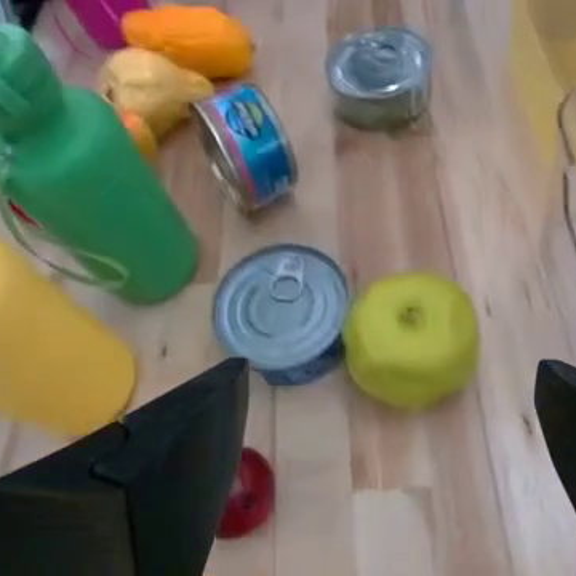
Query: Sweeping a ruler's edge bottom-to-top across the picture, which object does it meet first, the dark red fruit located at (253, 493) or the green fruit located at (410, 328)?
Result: the dark red fruit
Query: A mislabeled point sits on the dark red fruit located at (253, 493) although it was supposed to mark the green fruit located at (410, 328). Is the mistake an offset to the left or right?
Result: left
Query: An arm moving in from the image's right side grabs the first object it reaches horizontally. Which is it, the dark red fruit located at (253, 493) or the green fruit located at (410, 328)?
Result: the green fruit
